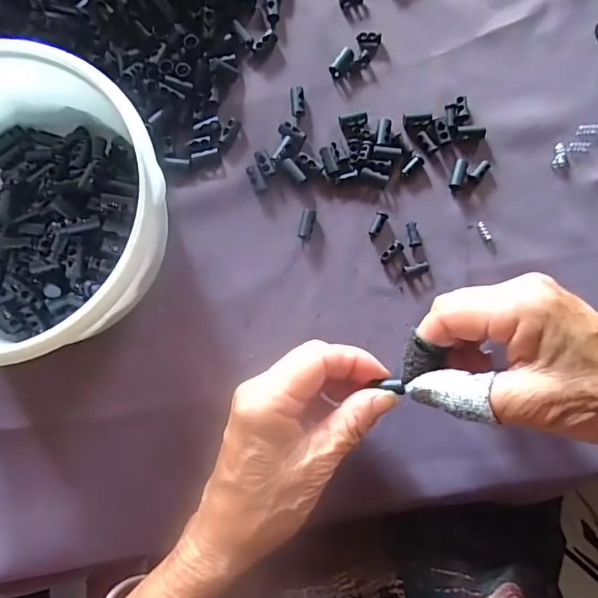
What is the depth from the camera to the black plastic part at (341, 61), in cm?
31.6
